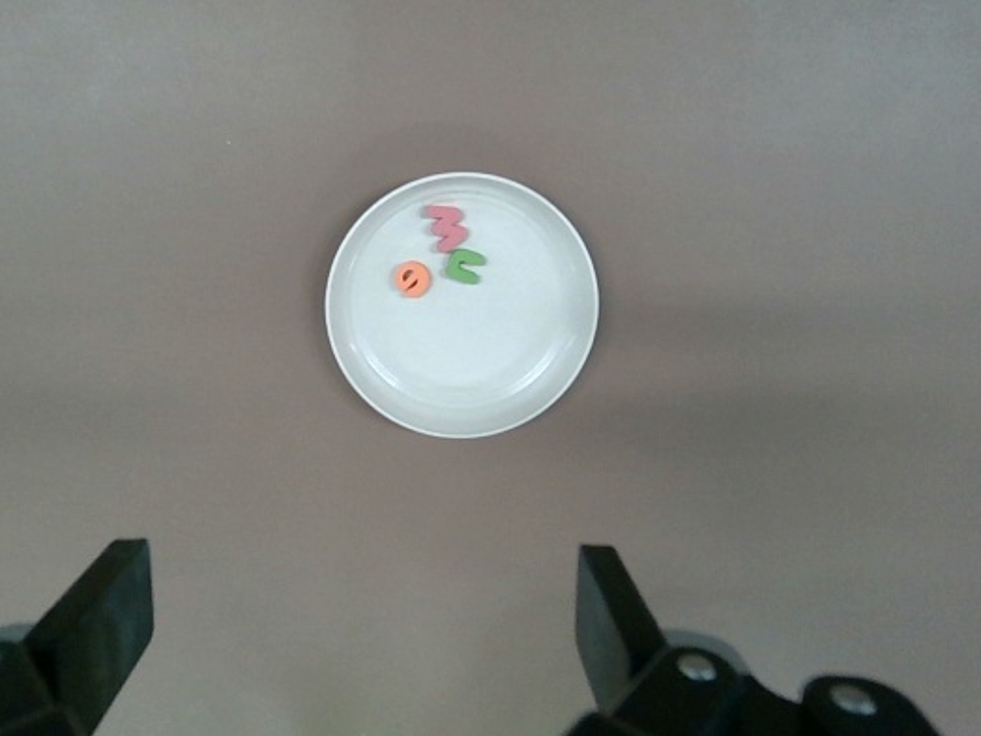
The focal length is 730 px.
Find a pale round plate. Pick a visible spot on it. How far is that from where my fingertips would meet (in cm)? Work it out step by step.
Where the fingertips would meet: pixel (370, 560), depth ≈ 16.4 cm
Pale round plate: pixel (461, 360), depth ≈ 55.5 cm
Ahead = object depth - fingertip depth = 55.5 - 16.4 = 39.1 cm
Right of the fingertips ≈ 4.4 cm
Down from the fingertips ≈ -1.1 cm
Straight-line distance = √(ahead² + right² + down²) = √(39.1² + 4.4² + (-1.1)²) = 39.4 cm
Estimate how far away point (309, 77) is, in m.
0.519
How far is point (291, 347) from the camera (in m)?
0.560
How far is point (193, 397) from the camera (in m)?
0.568
